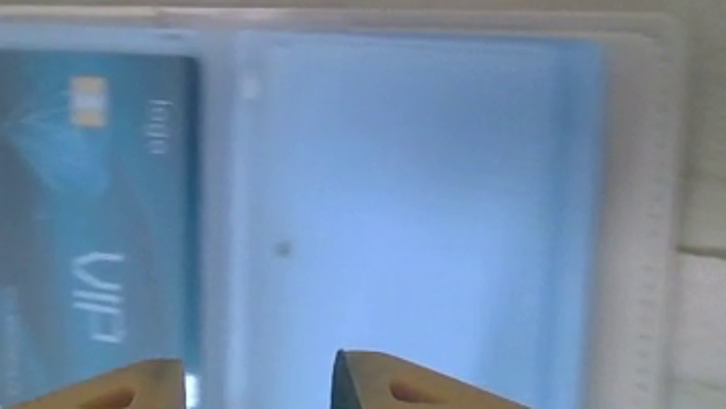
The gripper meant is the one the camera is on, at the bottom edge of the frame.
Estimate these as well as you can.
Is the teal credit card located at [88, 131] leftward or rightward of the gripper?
left
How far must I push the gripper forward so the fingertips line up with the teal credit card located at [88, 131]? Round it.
9 cm
